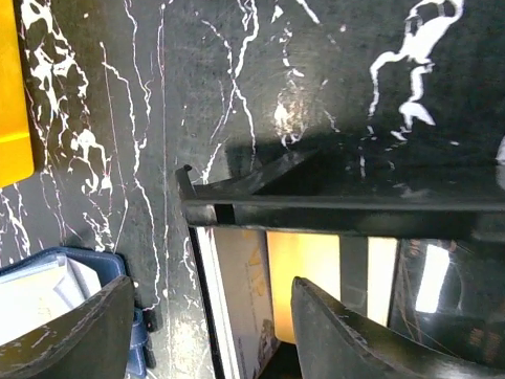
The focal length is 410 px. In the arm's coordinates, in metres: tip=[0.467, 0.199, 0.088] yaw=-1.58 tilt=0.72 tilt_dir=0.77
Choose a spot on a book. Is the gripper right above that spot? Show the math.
Book: pixel (241, 304)
Going straight down, the gripper lands at: (280, 234)
Offset right in the picture ≈ -0.005 m
Offset up in the picture ≈ -0.024 m
Picture right, in the arm's axes = (cos(yaw), sin(yaw)) = (cos(-1.58), sin(-1.58)) = (-0.009, -1.000)
Picture up, in the arm's axes = (-sin(yaw), cos(yaw)) = (1.000, -0.009)
Move = offset right × picture right + offset up × picture up = -0.005 × (-0.009, -1.000) + (-0.024) × (1.000, -0.009) = (-0.024, 0.005) m
New position = tip + move = (0.467, 0.199) + (-0.024, 0.005) = (0.443, 0.204) m
Distance to move = √((-0.024)² + 0.005²) = 0.025 m
Lined up (within 0.02 m)? 0.025 ≥ 0.02, so no
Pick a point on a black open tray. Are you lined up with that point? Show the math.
Black open tray: pixel (341, 202)
Going straight down, the gripper lands at: (280, 234)
Offset right in the picture ≈ 0.044 m
Offset up in the picture ≈ 0.040 m
Picture right, in the arm's axes = (cos(yaw), sin(yaw)) = (cos(-1.58), sin(-1.58)) = (-0.009, -1.000)
Picture up, in the arm's axes = (-sin(yaw), cos(yaw)) = (1.000, -0.009)
Move = offset right × picture right + offset up × picture up = 0.044 × (-0.009, -1.000) + 0.040 × (1.000, -0.009) = (0.040, -0.044) m
New position = tip + move = (0.467, 0.199) + (0.040, -0.044) = (0.507, 0.155) m
Distance to move = √(0.040² + (-0.044)²) = 0.059 m
Lined up (within 0.02 m)? 0.059 ≥ 0.02, so no
